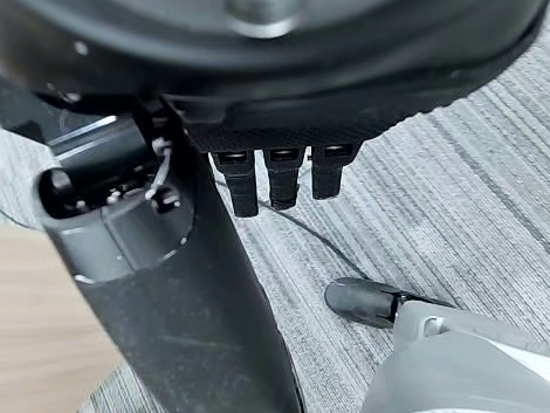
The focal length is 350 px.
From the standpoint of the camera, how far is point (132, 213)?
0.211 feet

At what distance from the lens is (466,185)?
547mm

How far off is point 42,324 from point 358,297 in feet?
1.33

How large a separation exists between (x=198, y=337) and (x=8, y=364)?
41.5 centimetres

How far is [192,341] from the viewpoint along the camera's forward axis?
81 mm

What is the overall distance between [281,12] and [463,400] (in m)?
0.16

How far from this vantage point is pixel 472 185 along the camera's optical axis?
0.55m

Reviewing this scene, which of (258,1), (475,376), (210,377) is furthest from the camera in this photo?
(475,376)

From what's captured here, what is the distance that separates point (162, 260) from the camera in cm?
6.9

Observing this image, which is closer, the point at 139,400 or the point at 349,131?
the point at 349,131

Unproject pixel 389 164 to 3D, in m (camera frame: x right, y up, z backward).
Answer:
(0.178, 0.064, -0.585)

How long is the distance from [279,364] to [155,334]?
0.05 m

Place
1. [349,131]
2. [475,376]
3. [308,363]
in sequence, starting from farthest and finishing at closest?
[308,363]
[475,376]
[349,131]

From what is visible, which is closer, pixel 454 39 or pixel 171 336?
pixel 454 39

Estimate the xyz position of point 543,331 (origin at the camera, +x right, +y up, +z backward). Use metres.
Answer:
(0.353, -0.167, -0.486)

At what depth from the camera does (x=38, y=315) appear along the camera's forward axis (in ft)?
1.12

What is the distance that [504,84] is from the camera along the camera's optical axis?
56.8cm

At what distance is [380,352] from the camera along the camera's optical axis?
20.48 inches

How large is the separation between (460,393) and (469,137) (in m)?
0.50

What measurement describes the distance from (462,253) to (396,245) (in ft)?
0.29

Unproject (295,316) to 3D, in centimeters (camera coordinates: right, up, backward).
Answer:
(3.3, -17.9, -56.4)

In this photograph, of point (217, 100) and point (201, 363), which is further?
point (201, 363)

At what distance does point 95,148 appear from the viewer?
6.4 cm
